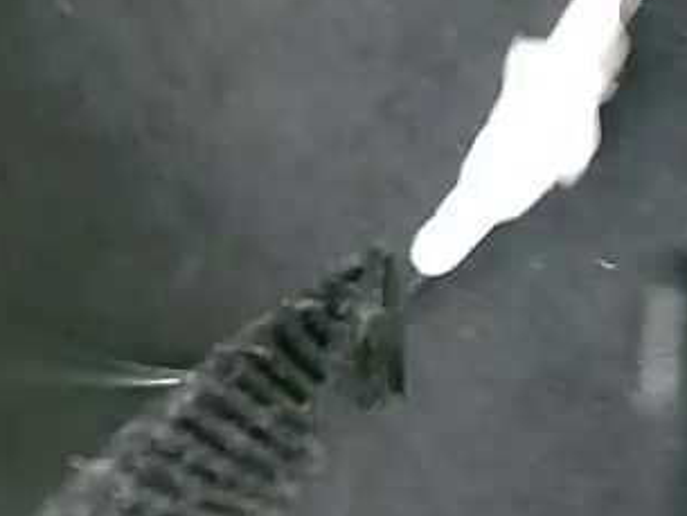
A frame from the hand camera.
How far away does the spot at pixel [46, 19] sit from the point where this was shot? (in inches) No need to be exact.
It's roughly 7 inches from the lens.
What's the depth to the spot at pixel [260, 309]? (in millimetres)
The depth is 201 millimetres.
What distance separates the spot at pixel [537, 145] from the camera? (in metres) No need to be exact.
It's about 0.17 metres away.
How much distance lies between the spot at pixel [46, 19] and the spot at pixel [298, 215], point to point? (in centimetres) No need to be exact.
6 centimetres
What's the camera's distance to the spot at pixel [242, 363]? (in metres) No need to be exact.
I'd say 0.11 metres.
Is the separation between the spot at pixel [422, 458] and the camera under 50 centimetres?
Yes
